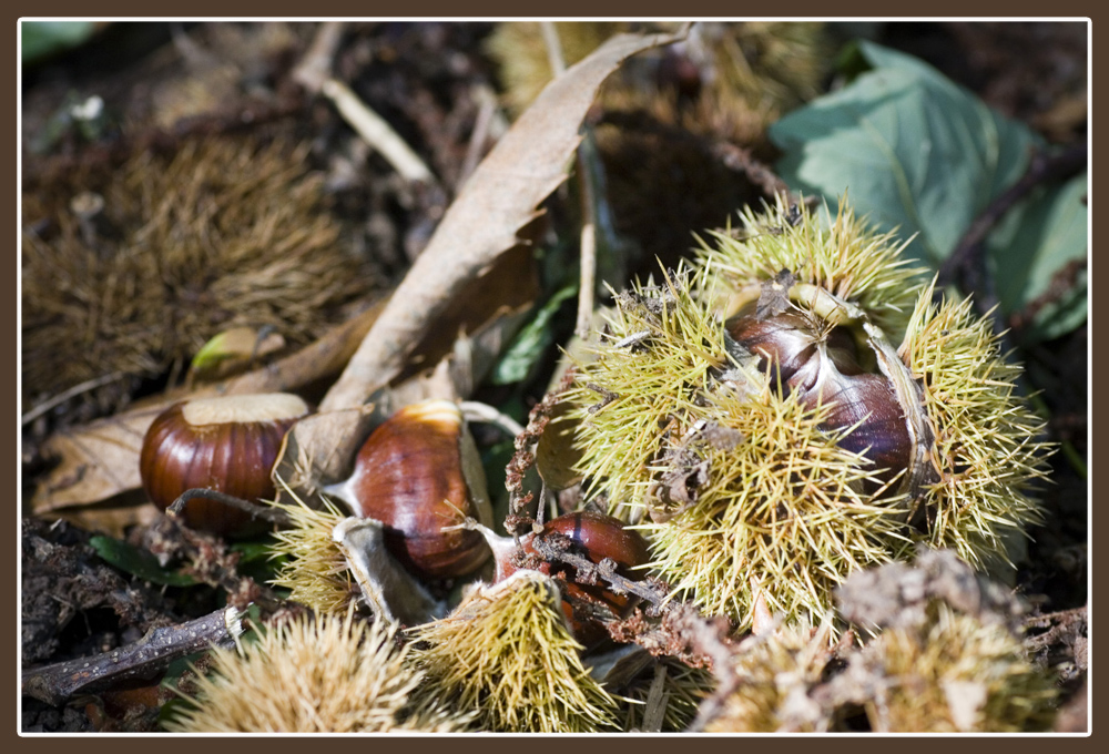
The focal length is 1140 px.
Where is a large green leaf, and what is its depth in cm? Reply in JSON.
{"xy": [932, 173], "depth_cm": 24.6}
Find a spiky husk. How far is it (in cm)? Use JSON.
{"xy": [745, 482], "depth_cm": 16.0}
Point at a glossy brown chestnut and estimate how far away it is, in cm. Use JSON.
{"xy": [830, 383], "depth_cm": 17.1}
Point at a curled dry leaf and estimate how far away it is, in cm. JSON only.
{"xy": [464, 251], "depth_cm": 21.1}
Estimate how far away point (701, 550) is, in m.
0.166
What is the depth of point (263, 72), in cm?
27.8
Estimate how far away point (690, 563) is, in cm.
16.8
